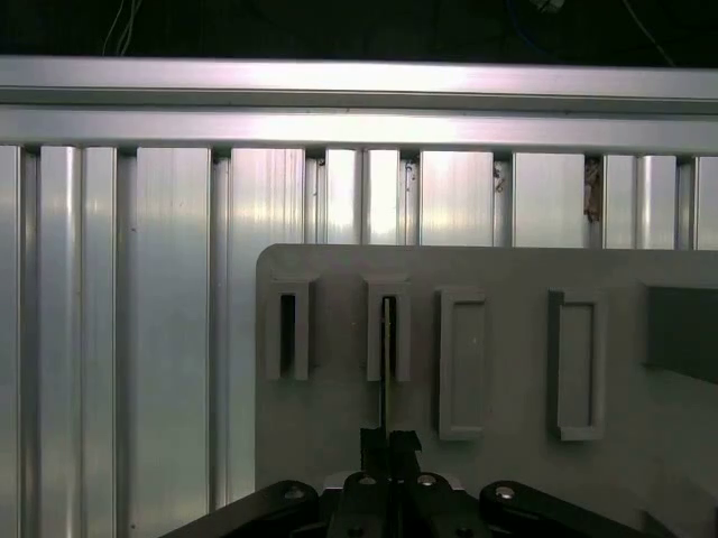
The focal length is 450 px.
Q1. Could you estimate how much farther point <297, 191> is from the camera than point <392, 482>, in metres? Tell me briefly.
A1. Roughly 0.069 metres.

Q2. Could you estimate how much farther point <637, 248> is from the camera than point <302, 500>, in metres? Tell me briefly.
A2. Roughly 0.090 metres.

Q3. What's the z-distance of point <632, 516> from the camera, in metres? Tell me briefly.
A3. Looks like 0.183 metres.

Q4. is the camera less than 0.3 metres away from point <169, 59>
(Y/N)
A4. Y

Q5. What depth does the camera see point <145, 328> at, in metres? Tell me briefly.
A5. Depth: 0.187 metres.

Q6. Measure how far point <302, 500> and point <637, 248> are from each other. Measure in metres. Tell me briefly.
A6. Roughly 0.173 metres.

